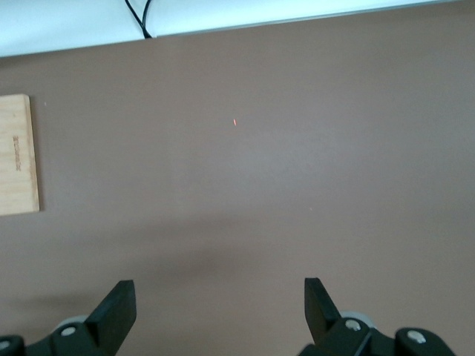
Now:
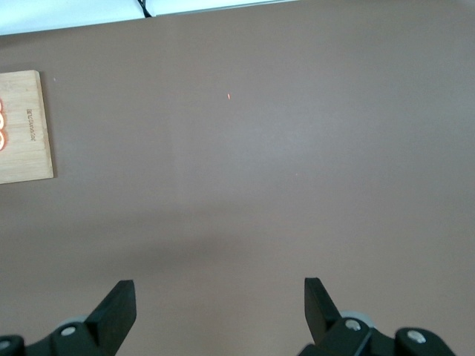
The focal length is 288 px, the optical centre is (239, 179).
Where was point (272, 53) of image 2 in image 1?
[281, 76]
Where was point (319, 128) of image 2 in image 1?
[334, 157]
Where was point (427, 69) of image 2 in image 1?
[453, 92]
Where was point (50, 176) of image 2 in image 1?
[36, 209]
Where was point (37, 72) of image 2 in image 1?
[26, 96]
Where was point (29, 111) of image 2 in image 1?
[15, 138]
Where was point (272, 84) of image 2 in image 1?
[282, 108]
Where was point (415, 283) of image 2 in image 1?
[451, 335]
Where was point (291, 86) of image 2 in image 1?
[303, 111]
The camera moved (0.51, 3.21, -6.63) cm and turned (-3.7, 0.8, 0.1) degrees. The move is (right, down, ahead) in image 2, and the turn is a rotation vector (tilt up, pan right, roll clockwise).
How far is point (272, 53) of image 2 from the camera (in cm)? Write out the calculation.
In image 1: (281, 76)
Lens distortion: small
Without the rotation = (281, 76) rotated by (3.7, -0.8, -0.1) degrees = (278, 55)
Shift in x = 278 - 272 = 6 px, too small to triangulate
Depth ~ 63.3 cm
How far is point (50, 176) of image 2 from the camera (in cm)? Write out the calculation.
In image 1: (36, 209)
Lens distortion: small
Without the rotation = (36, 209) rotated by (3.7, -0.8, -0.1) degrees = (31, 191)
Shift in x = 31 - 50 = -19 px
Pixels from centre = 31 - 239 = -208 px
Depth = (focal length * move right - pixels from centre * move ahead) / shift = (288 * 0.51 - (-208) * (-6.63)) / (-19) = (146.88 - 1379.04) / (-19) = -1232.16 / (-19) = 64.9 cm
